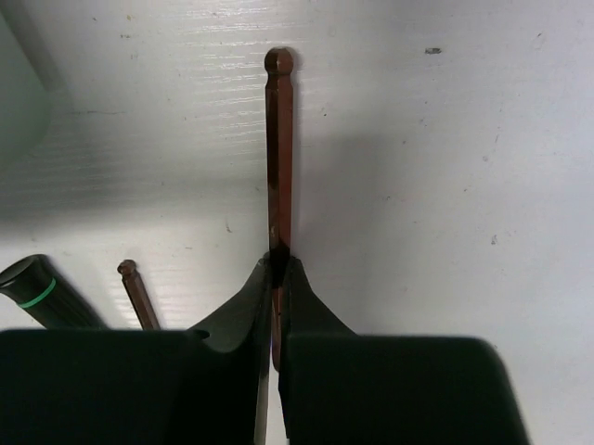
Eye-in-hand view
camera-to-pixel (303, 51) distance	99 millimeters
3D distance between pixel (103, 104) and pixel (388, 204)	98 millimeters
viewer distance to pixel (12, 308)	176 millimeters
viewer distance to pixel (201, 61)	102 millimeters
